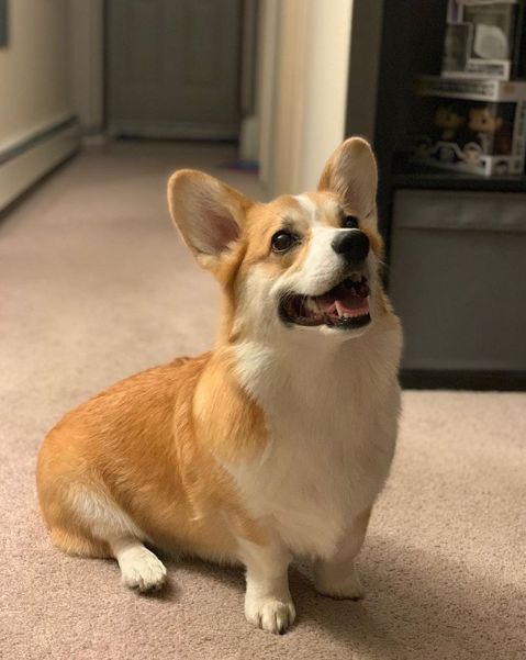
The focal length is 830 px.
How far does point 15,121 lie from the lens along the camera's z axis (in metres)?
3.90

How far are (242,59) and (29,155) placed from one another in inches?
97.4

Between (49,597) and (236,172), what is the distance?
3.91 m

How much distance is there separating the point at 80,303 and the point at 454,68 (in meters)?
1.23

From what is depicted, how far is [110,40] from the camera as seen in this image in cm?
618

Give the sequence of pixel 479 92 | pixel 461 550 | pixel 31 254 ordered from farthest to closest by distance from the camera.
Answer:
pixel 31 254 → pixel 479 92 → pixel 461 550

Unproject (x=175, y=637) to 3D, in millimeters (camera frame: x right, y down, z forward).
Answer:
(-113, 395, 1067)

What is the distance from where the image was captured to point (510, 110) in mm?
1922

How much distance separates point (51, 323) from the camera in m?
2.29

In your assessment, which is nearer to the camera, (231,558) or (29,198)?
(231,558)

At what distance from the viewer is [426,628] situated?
1.11 metres

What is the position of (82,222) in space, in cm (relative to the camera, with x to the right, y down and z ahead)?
(-77, -46, 354)

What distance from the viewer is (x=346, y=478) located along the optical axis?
1.06m

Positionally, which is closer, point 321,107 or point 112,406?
point 112,406

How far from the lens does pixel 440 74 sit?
2.08 meters

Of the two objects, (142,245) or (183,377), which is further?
(142,245)

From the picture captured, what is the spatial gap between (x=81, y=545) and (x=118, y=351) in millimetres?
887

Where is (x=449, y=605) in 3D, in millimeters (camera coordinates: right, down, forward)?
(262, 386, 1164)

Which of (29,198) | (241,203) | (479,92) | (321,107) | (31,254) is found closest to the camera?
(241,203)

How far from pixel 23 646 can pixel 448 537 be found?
671mm

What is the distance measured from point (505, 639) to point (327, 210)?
0.61 meters

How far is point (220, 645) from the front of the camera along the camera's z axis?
106 cm

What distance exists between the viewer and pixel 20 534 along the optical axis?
4.26 ft
